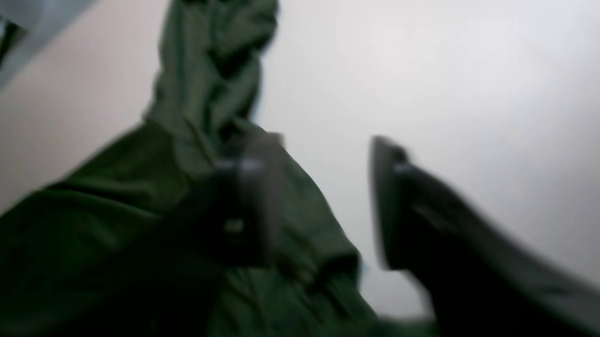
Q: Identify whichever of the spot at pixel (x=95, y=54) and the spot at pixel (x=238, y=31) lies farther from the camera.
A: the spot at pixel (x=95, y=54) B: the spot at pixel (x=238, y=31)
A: A
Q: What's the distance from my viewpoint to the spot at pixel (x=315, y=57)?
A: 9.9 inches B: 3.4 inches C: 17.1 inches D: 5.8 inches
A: A
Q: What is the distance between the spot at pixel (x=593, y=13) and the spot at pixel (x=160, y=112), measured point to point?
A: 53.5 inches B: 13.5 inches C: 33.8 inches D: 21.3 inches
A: B
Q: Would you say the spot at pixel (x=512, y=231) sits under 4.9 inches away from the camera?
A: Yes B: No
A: B
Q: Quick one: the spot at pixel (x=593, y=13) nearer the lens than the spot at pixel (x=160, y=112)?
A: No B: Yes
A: B
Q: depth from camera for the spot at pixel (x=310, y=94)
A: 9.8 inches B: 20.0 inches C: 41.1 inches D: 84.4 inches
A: A
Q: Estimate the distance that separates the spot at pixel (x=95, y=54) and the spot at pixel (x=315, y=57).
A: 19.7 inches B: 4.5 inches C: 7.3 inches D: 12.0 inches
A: D
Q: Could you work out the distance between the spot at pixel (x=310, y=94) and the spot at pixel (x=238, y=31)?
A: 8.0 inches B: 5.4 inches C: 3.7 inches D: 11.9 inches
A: C
